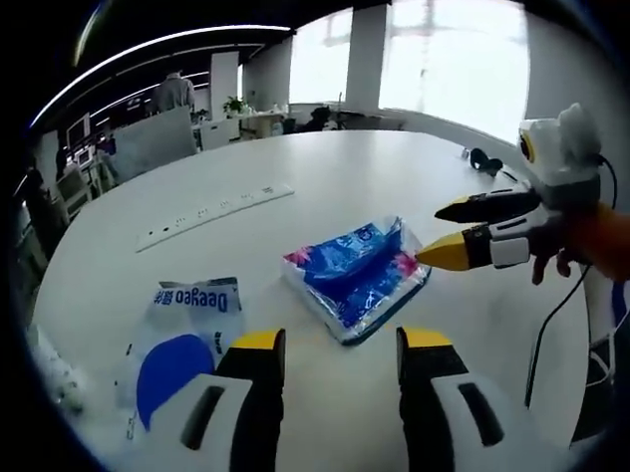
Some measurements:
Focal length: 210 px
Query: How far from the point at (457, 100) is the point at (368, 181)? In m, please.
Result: 2.041 m
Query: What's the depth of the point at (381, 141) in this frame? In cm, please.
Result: 82.1 cm
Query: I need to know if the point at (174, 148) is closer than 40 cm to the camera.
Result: No
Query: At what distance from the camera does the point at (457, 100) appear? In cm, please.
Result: 141.2 cm
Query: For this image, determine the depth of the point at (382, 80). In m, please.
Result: 1.961 m
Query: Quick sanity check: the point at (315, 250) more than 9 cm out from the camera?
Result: Yes
